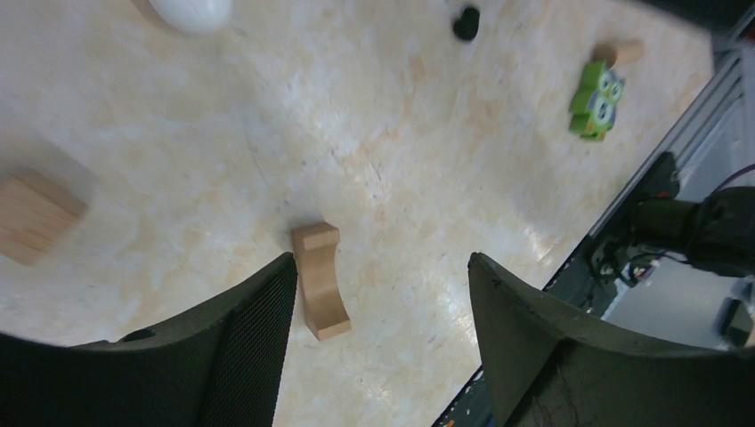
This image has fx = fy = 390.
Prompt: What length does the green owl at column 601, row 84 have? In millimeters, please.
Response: Approximately 73 millimeters.

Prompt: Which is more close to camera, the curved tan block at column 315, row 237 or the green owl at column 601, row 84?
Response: The curved tan block is closer to the camera.

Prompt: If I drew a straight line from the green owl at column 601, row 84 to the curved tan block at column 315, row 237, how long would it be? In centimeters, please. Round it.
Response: It comes to 32 centimeters.

